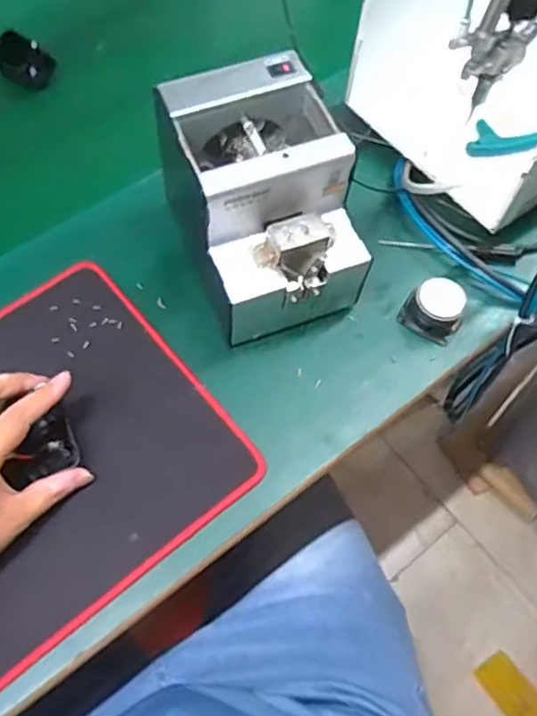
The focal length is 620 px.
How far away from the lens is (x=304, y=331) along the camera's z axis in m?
0.569

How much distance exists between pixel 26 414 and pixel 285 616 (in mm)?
331

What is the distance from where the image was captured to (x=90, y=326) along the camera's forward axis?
552 mm

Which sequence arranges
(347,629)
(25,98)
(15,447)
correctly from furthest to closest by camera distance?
1. (25,98)
2. (347,629)
3. (15,447)

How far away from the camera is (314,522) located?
69.6 cm

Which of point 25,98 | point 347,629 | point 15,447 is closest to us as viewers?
point 15,447

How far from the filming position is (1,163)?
2.430 feet

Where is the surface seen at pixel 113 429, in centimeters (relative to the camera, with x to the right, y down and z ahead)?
(-12.9, 5.9, 50.9)

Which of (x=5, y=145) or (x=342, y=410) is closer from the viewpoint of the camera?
(x=342, y=410)

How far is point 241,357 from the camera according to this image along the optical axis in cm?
55.4

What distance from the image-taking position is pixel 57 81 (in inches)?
29.06

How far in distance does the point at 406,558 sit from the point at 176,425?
0.837 meters

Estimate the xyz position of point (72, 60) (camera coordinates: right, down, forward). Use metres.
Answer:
(-0.240, -0.365, 0.736)

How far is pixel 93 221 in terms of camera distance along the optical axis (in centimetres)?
63.3

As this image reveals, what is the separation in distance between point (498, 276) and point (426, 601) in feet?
2.560

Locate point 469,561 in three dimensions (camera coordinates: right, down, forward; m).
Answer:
(0.371, 0.377, 1.194)

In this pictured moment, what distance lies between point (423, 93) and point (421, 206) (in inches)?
4.79

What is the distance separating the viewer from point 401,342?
570 millimetres

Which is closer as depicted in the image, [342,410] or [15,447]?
[15,447]

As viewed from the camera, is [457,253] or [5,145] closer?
[457,253]

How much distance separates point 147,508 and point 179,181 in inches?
11.70

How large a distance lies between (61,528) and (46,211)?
20.24 inches

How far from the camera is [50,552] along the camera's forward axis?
0.463 metres
